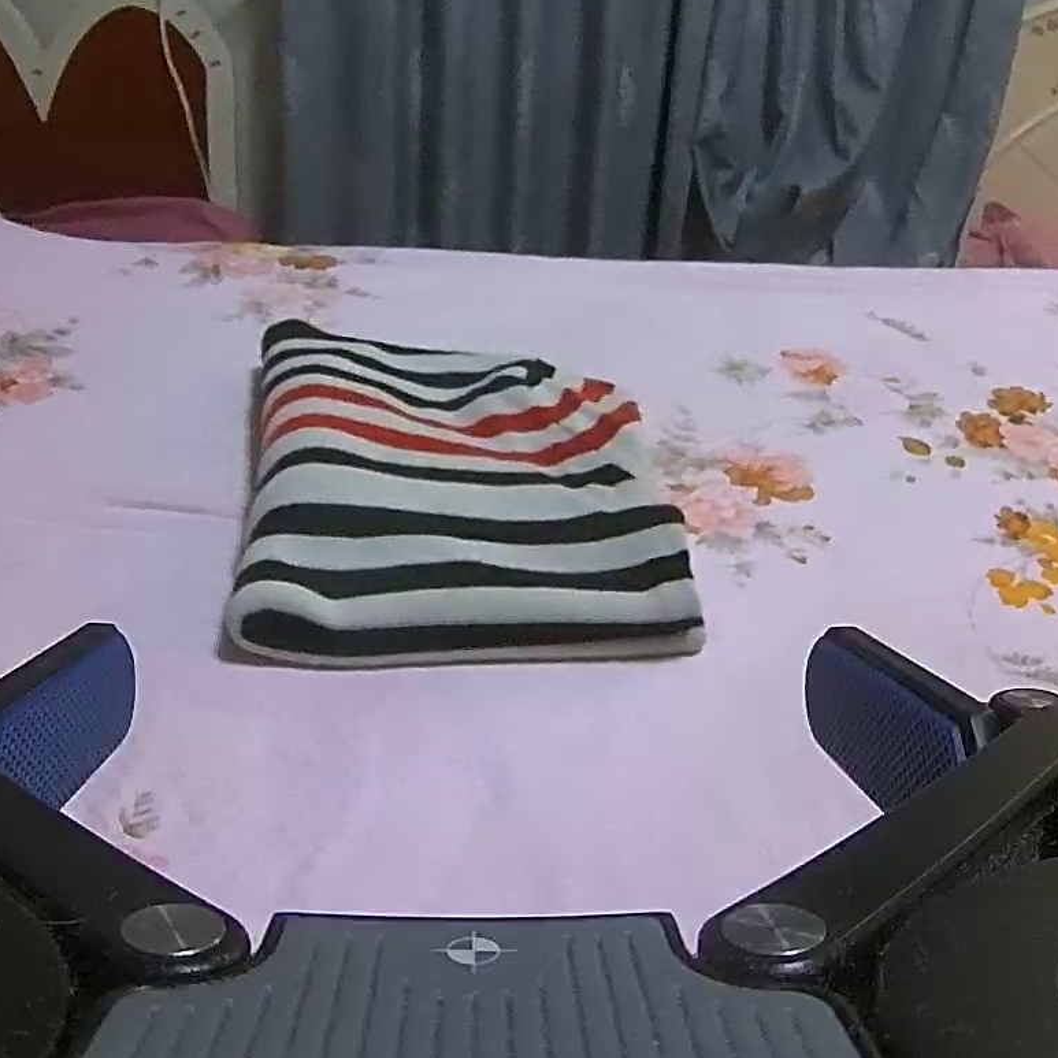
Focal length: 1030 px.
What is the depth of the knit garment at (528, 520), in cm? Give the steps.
Physical size ≈ 21.3 cm
Endpoints: (254, 486), (687, 541)
Size in pixels = √((687 - 254)² + (541 - 486)²) = 436 px
Depth = focal length × physical size / size in pixels = 1030 × 21.3 / 436 = 50.3 cm
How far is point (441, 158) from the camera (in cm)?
190.5
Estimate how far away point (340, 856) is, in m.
0.351
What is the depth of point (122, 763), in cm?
38.8
